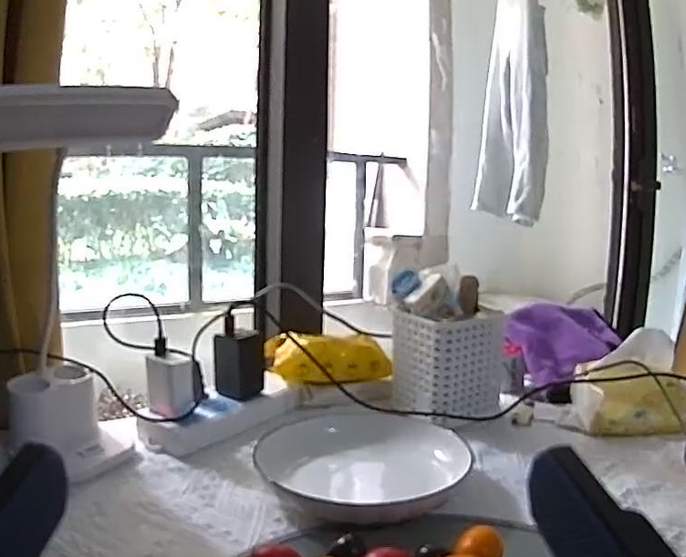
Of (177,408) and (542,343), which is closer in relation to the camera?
(177,408)

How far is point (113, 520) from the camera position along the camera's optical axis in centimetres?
35.9

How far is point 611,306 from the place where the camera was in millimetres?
1154

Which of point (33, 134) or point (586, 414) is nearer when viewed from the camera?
point (33, 134)

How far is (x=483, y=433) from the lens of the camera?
545 millimetres

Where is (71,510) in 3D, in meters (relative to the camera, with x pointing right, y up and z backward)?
(-0.203, -0.176, -0.361)

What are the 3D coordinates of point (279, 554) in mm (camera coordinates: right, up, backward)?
(-35, -165, -303)

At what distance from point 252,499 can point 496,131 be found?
69.72 inches

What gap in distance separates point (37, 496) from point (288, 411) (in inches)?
20.48

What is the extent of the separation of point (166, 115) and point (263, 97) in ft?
1.054

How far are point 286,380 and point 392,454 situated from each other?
17.4 cm

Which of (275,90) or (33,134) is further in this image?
(275,90)

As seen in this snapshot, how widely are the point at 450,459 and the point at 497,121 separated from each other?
1.687 m

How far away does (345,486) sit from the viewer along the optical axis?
1.410 feet

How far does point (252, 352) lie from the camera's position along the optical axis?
0.562 meters

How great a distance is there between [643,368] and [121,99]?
0.552m

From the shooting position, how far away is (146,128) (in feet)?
1.215

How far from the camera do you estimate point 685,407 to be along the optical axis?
1.642 feet

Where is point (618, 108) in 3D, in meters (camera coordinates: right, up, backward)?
(0.617, 0.376, -1.099)

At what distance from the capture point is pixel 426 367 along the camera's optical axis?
555 millimetres

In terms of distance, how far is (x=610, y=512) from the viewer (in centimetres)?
8.6

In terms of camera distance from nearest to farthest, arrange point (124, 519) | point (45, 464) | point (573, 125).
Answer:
point (45, 464), point (124, 519), point (573, 125)

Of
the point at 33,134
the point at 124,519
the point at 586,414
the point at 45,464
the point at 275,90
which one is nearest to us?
the point at 45,464
